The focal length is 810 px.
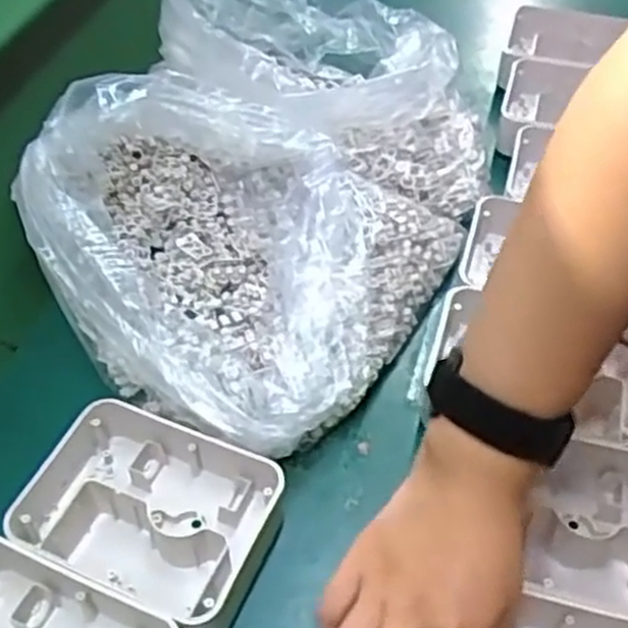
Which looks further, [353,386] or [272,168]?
[272,168]

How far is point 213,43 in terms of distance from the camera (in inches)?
24.06

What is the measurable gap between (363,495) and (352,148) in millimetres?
272

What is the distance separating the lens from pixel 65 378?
53.9cm

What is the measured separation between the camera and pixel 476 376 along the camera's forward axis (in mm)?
370

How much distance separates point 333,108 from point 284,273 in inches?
5.79

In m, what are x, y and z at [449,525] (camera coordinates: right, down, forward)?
(0.063, 0.098, 0.381)

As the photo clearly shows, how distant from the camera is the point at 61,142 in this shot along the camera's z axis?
52.6 centimetres

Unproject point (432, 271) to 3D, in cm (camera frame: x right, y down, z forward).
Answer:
(8.4, -3.0, 57.7)

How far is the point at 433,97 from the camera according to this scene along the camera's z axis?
24.92 inches

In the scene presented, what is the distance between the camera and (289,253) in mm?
541

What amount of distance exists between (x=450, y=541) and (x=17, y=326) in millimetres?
350

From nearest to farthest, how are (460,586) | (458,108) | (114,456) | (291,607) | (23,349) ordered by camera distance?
(460,586)
(291,607)
(114,456)
(23,349)
(458,108)

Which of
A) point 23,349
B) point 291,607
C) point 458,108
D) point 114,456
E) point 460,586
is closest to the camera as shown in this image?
point 460,586

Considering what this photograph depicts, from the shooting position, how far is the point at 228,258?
1.894 feet

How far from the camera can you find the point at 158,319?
49.0 centimetres

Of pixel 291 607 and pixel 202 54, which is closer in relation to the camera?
pixel 291 607

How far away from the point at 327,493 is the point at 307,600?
0.218ft

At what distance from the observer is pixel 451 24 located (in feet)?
3.458

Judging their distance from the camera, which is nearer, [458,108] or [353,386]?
[353,386]

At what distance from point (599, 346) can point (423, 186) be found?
290mm

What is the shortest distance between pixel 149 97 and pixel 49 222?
108 millimetres

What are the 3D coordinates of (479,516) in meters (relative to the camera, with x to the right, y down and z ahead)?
(0.076, 0.093, 0.380)
